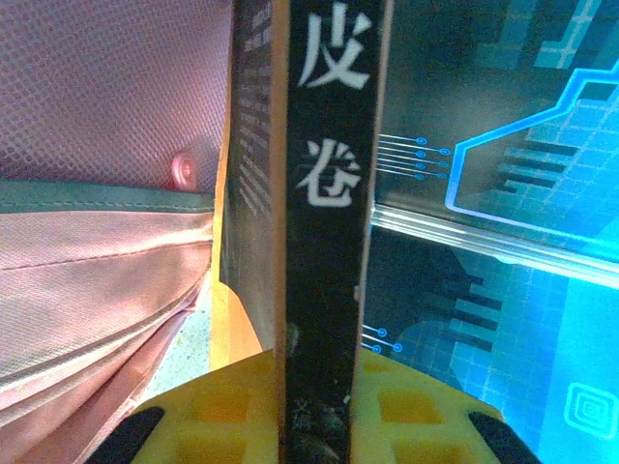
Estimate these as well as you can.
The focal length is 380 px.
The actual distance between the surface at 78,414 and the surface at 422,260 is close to 30.0 inches.
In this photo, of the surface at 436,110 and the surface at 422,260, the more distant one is the surface at 422,260.
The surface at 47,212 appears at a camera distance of 4.4 inches.
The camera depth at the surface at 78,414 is 6.3 inches.
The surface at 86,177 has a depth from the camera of 4.7 inches.
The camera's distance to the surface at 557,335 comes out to 28.2 inches.
